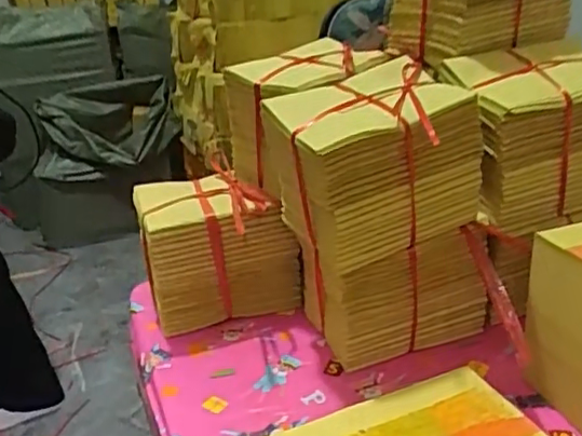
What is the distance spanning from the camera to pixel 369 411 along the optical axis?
53.5 centimetres

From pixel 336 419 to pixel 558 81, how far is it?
0.36m

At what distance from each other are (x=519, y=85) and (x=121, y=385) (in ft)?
4.84

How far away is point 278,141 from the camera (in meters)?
0.64

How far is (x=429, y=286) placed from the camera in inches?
25.51

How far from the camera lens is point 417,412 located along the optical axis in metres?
0.52

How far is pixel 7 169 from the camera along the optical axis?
8.157ft

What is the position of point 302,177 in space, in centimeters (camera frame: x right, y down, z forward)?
(1.0, -3.6, 57.8)

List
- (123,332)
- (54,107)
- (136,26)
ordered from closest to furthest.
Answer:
(123,332)
(54,107)
(136,26)

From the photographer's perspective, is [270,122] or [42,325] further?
[42,325]

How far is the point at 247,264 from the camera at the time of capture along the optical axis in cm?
72.3

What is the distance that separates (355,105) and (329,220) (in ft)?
0.33

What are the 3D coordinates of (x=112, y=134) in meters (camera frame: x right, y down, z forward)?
(-0.704, -0.331, 2.612)

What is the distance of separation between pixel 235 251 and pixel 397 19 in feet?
0.99

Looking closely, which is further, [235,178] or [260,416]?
[235,178]

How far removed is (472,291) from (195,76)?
1.67 metres

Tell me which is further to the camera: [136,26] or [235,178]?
[136,26]

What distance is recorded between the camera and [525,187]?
62.3 centimetres

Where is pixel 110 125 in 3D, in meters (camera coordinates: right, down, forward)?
(-0.715, -0.366, 2.623)

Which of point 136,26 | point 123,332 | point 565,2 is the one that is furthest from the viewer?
point 136,26

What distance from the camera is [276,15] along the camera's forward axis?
2208 mm

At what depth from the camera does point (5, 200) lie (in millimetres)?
2470

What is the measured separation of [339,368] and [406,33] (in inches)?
14.33
